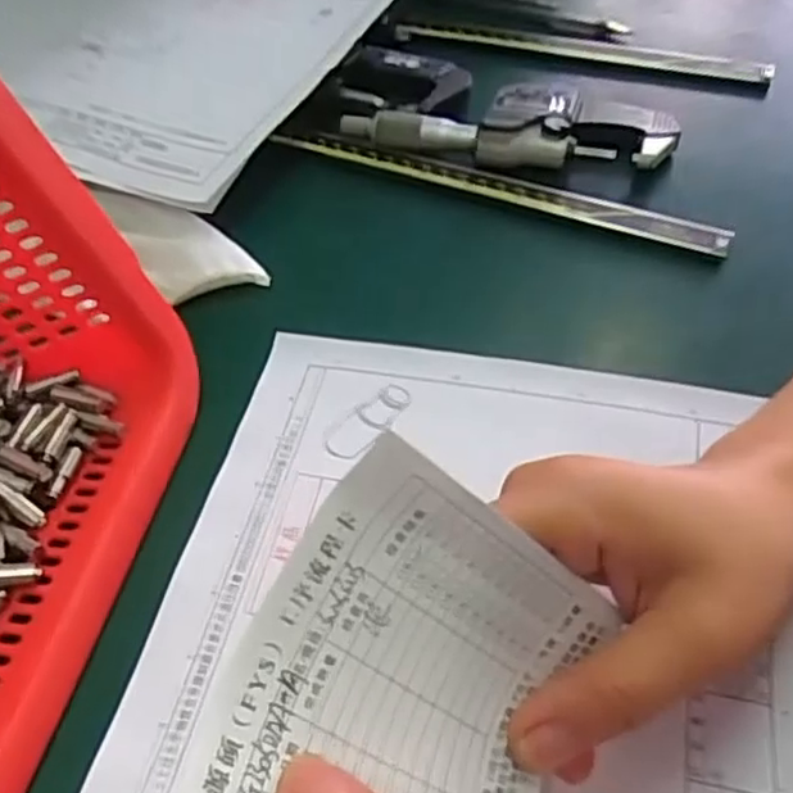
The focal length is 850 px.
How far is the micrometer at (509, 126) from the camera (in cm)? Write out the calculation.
Endpoints: (337, 124), (680, 131)
Real size ≈ 17.4 cm
Size in pixels = √((680 - 337)² + (131 - 124)²) = 343 px
Depth = focal length × real size / size in pixels = 850 × 17.4 / 343 = 43.1 cm
